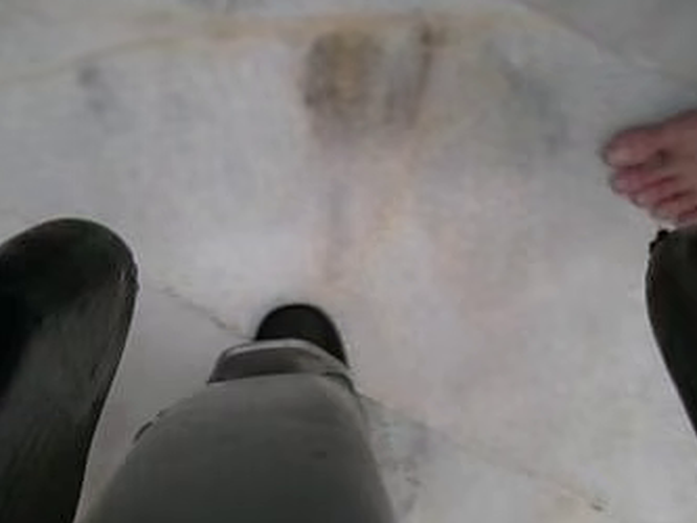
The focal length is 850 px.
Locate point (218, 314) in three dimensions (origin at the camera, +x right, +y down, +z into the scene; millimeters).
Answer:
(-95, 39, 609)

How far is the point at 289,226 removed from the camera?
0.611m

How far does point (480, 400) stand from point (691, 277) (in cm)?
53.0

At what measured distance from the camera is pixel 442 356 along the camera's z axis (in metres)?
0.611

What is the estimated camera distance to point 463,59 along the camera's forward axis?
61.8cm

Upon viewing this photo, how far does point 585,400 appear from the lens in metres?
0.612

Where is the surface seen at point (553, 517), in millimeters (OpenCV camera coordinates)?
(148, 185, 609)

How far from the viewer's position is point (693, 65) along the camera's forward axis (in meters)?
0.626

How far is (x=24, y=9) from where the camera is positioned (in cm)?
61.5

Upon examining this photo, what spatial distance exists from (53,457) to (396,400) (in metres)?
0.544

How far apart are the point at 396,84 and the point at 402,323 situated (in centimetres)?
17.2

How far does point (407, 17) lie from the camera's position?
619 millimetres

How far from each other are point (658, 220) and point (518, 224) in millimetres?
101

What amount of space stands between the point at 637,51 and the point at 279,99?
263 mm

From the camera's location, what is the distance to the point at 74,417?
8.1 cm

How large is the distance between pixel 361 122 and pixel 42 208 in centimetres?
23.9

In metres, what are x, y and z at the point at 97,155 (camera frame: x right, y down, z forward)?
(-0.183, -0.077, 0.611)

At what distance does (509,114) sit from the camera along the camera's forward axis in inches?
24.31
